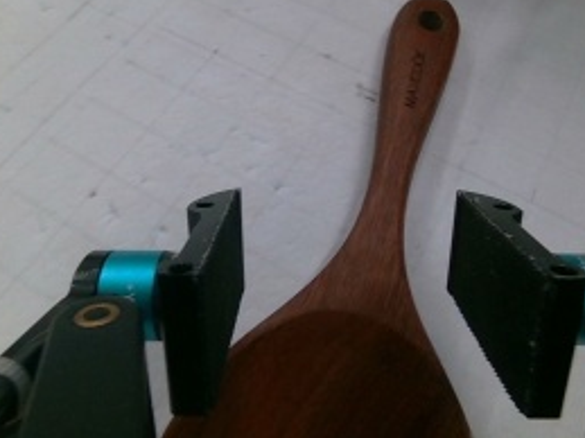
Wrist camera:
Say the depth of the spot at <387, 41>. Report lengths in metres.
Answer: 0.184 m.
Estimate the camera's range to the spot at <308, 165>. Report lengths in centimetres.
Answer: 15.8 cm.
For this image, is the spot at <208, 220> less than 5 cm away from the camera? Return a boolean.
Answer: False
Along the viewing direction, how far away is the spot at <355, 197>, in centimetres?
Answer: 15.3 cm.
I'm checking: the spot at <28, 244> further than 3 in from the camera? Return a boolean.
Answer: True
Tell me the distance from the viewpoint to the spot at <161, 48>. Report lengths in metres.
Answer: 0.179 m.
